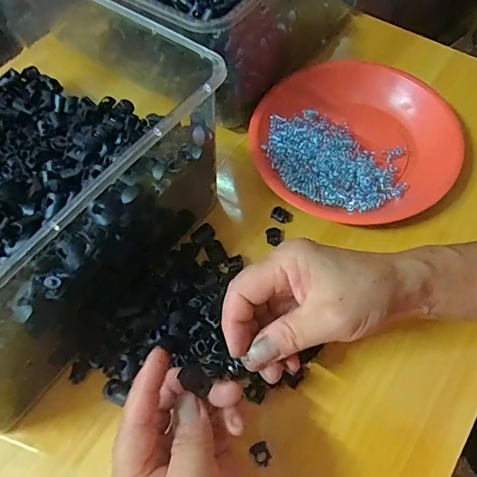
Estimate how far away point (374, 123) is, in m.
0.400
